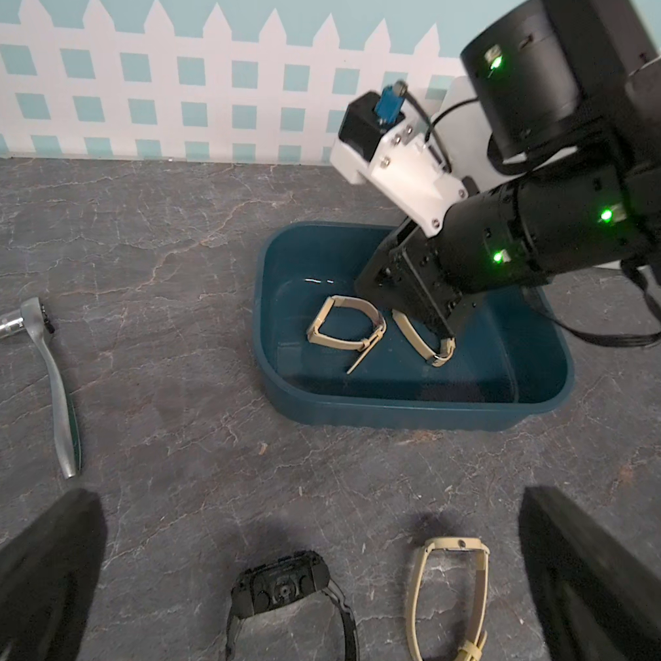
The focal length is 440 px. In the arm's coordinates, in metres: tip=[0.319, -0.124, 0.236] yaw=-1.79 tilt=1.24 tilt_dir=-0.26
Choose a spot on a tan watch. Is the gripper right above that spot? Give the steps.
Tan watch: at (453, 545)
Spot straight below the gripper: (263, 643)
Error right in the image ~ 0.115 m
Error up in the image ~ 0.043 m
Image right, in the arm's axes = (cos(yaw), sin(yaw)) = (cos(-1.79), sin(-1.79)) = (-0.217, -0.976)
Image up, in the arm's axes = (-sin(yaw), cos(yaw)) = (0.976, -0.217)
Move = error right * image right + error up * image up = 0.115 * (-0.217, -0.976) + 0.043 * (0.976, -0.217) = (0.017, -0.122) m
Target = tip + move = (0.319, -0.124) + (0.017, -0.122) = (0.336, -0.246) m
Distance to move = sqrt(0.017**2 + (-0.122)**2) = 0.123 m
Lined up (within 0.02 m)? 0.123 >= 0.02, so no
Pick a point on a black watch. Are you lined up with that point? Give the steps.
Black watch: at (270, 586)
Spot straight below the gripper: (263, 643)
Error right in the image ~ 0.001 m
Error up in the image ~ 0.018 m
Image right, in the arm's axes = (cos(yaw), sin(yaw)) = (cos(-1.79), sin(-1.79)) = (-0.217, -0.976)
Image up, in the arm's axes = (-sin(yaw), cos(yaw)) = (0.976, -0.217)
Move = error right * image right + error up * image up = 0.001 * (-0.217, -0.976) + 0.018 * (0.976, -0.217) = (0.017, -0.005) m
Target = tip + move = (0.319, -0.124) + (0.017, -0.005) = (0.336, -0.129) m
Distance to move = sqrt(0.017**2 + (-0.005)**2) = 0.018 m
Lined up (within 0.02 m)? 0.018 < 0.02, so yes
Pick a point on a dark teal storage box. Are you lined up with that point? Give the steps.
Dark teal storage box: at (506, 379)
Spot straight below the gripper: (263, 643)
Error right in the image ~ 0.205 m
Error up in the image ~ 0.174 m
Image right, in the arm's axes = (cos(yaw), sin(yaw)) = (cos(-1.79), sin(-1.79)) = (-0.217, -0.976)
Image up, in the arm's axes = (-sin(yaw), cos(yaw)) = (0.976, -0.217)
Move = error right * image right + error up * image up = 0.205 * (-0.217, -0.976) + 0.174 * (0.976, -0.217) = (0.125, -0.238) m
Target = tip + move = (0.319, -0.124) + (0.125, -0.238) = (0.444, -0.362) m
Distance to move = sqrt(0.125**2 + (-0.238)**2) = 0.269 m
Lined up (within 0.02 m)? 0.269 >= 0.02, so no
